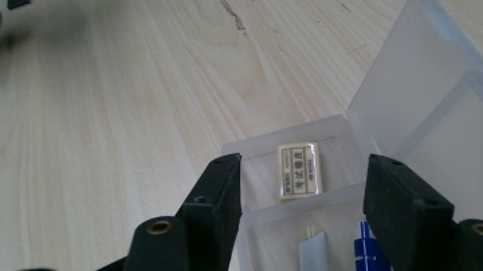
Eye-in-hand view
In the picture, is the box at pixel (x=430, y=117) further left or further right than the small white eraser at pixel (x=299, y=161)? right
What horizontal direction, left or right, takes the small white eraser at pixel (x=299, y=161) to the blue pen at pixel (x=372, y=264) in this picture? right
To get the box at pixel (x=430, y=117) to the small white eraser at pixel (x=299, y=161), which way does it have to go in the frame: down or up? down
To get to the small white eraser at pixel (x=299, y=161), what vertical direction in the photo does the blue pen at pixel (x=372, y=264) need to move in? up
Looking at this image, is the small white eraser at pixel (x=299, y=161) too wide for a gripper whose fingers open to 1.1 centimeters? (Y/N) Y
